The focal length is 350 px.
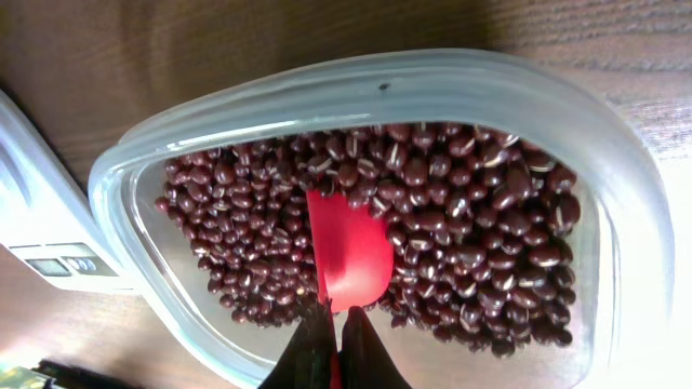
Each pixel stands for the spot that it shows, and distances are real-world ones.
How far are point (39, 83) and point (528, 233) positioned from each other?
282 millimetres

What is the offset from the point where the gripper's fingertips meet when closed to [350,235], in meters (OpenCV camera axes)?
(0.003, -0.022, 0.013)

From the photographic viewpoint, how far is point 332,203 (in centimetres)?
10.8

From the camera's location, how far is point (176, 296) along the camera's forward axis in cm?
14.5

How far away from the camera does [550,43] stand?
0.362ft

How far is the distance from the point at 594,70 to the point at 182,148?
0.409 ft

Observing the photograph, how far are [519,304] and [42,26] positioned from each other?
0.266 m

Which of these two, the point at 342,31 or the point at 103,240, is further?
the point at 103,240

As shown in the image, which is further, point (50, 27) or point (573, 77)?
point (50, 27)

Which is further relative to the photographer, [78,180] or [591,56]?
[78,180]

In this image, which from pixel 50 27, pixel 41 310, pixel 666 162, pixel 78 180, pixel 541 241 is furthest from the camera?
pixel 41 310

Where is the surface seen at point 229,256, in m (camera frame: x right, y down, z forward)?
(-0.046, 0.026, 0.144)

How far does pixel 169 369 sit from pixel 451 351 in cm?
35.1

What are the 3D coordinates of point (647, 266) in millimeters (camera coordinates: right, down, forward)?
(53, 13, 60)

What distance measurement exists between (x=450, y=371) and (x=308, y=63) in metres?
0.195

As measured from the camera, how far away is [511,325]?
111mm

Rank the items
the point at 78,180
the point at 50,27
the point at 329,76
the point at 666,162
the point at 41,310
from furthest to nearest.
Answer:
the point at 41,310
the point at 78,180
the point at 50,27
the point at 666,162
the point at 329,76

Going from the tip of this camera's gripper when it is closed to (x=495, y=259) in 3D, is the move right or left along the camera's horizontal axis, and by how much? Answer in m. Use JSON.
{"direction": "right", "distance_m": 0.044}

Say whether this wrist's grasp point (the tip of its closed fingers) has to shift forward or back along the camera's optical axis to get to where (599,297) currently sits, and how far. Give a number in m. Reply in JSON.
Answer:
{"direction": "back", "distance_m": 0.021}

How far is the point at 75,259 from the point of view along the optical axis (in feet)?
0.956

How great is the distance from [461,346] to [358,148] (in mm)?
155

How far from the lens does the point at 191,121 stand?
0.087 m

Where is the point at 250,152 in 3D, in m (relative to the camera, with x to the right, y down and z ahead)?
(-0.029, -0.013, 0.109)

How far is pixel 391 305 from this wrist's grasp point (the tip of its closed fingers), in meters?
0.041

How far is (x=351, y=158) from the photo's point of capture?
10.1 cm

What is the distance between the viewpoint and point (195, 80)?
0.171 meters

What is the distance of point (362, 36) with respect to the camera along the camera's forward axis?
0.131m
